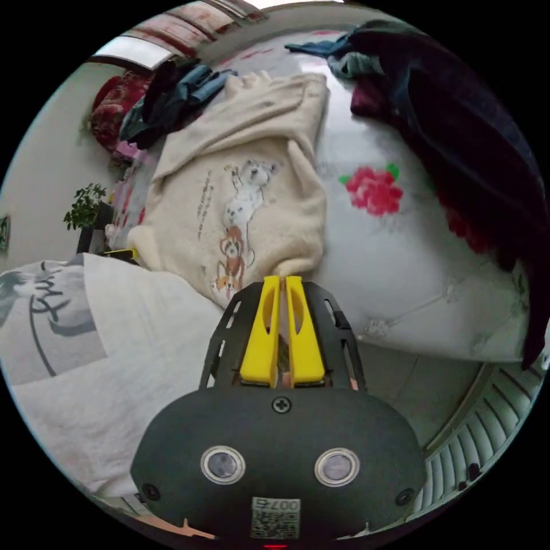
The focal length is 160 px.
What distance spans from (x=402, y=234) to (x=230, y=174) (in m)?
0.315

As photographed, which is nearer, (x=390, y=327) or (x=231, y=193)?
(x=390, y=327)

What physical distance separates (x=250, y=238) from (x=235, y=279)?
68 mm

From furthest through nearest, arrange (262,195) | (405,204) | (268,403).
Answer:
(262,195)
(405,204)
(268,403)

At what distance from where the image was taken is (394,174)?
173mm

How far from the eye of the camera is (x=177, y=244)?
332 mm

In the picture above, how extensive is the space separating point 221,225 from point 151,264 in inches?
10.43

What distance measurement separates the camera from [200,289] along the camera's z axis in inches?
11.44

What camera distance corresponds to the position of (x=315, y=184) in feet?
0.652

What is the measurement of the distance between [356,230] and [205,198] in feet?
0.985

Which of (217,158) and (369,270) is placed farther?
(217,158)

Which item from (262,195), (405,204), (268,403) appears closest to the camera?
(268,403)

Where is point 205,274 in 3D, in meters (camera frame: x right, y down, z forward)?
(-0.128, -0.013, 0.279)

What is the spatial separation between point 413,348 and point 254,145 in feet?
1.446

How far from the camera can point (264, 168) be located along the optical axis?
0.242m

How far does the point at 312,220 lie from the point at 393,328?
0.609 ft

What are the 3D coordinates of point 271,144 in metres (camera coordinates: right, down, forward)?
(-0.008, -0.249, 0.232)

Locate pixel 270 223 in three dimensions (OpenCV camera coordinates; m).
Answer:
(-0.009, -0.083, 0.221)

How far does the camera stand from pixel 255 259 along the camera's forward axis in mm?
222

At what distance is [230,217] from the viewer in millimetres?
255

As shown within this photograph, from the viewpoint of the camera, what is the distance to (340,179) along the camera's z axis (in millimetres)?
208

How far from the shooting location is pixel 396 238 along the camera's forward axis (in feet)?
0.580

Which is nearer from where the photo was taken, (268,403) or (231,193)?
(268,403)
